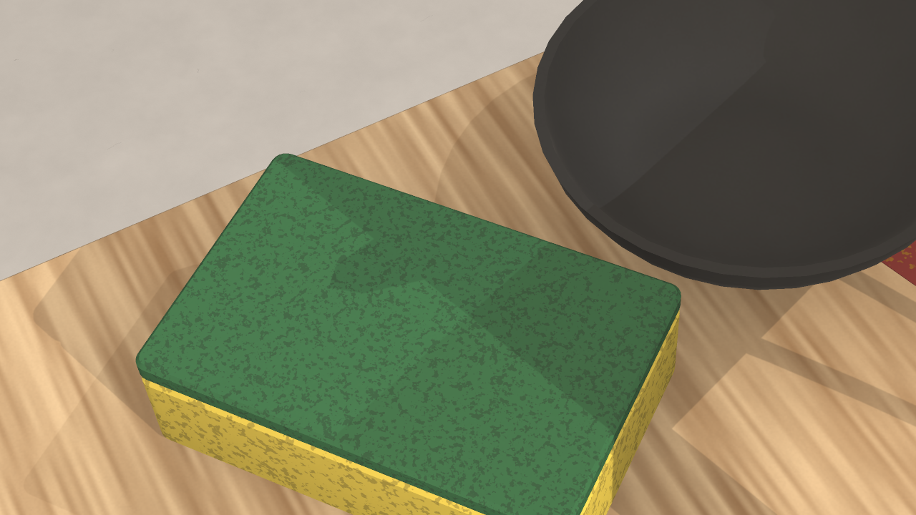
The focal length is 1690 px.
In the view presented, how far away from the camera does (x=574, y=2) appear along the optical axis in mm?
1729

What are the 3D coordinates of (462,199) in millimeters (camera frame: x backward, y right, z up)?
(-458, 1, 16)

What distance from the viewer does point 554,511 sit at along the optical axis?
1.184ft

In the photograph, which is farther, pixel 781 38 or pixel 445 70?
pixel 445 70

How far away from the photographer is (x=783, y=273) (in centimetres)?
39.9

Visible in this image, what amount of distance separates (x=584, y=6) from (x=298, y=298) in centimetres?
12.0

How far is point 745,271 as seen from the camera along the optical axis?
40.0 cm

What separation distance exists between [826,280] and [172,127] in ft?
4.293

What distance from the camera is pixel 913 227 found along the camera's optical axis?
405 millimetres

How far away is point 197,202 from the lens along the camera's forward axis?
46.2 centimetres

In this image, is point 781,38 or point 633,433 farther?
point 781,38

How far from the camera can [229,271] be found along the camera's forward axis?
1.328 ft

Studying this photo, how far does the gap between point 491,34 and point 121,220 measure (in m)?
0.417

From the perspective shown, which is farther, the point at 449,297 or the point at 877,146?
the point at 877,146

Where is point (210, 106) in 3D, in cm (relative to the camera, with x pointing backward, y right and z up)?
(-166.9, -24.4, 15.0)

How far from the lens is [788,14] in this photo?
47.0cm

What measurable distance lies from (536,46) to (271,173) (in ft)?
4.237
